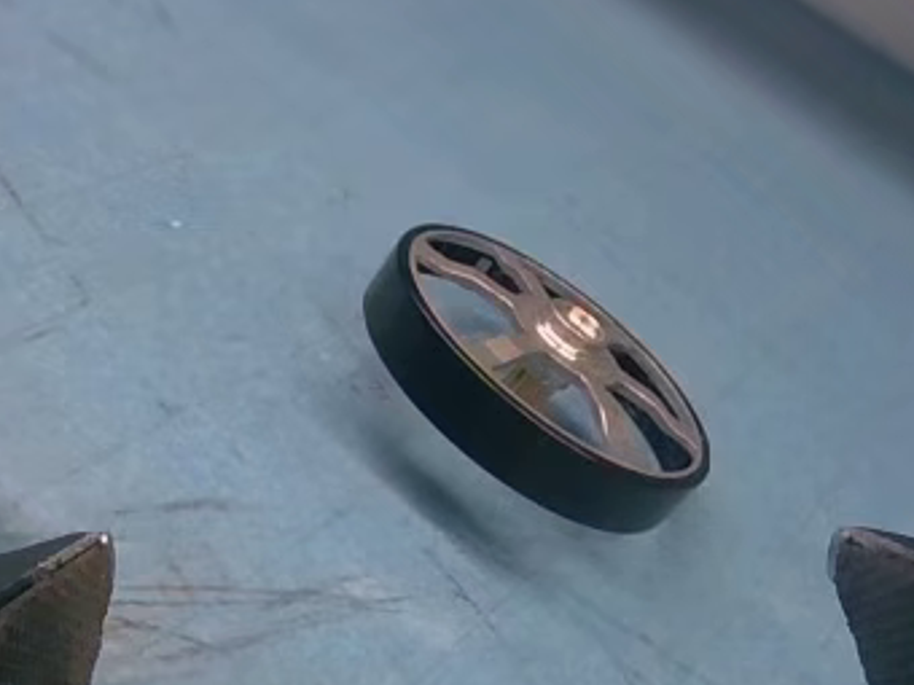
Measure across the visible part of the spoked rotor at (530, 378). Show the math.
Physical size ≈ 7.9 cm
Opposite edges: (385, 262), (679, 497)
Apparent size = √((679 - 385)² + (497 - 262)²) = 376 px
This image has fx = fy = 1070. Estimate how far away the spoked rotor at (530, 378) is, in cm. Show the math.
Depth = focal length × physical size / apparent size = 1070 × 7.9 / 376 = 22.5 cm
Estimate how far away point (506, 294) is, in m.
0.239
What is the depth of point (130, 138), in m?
0.289
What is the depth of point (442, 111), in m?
0.354
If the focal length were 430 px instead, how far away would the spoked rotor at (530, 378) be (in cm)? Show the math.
Depth = focal length × physical size / apparent size = 430 × 7.9 / 376 = 9.0 cm
